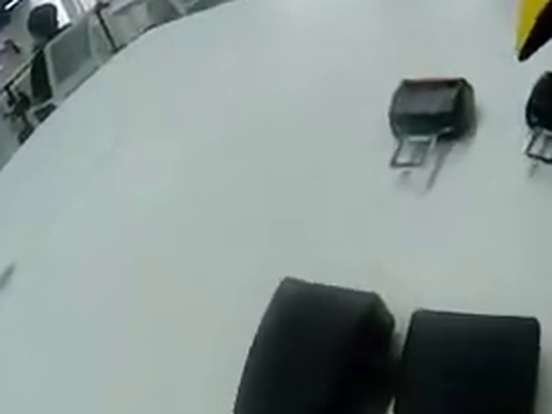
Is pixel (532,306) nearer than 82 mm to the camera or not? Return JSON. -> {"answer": false}
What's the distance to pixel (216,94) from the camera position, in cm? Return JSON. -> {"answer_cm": 42.9}
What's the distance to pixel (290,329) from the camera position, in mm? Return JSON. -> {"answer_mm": 173}
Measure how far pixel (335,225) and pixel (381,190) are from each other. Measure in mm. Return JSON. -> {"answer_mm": 34}
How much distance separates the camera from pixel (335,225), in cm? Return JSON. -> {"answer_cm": 23.4}
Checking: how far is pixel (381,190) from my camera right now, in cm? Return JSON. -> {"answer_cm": 23.9}
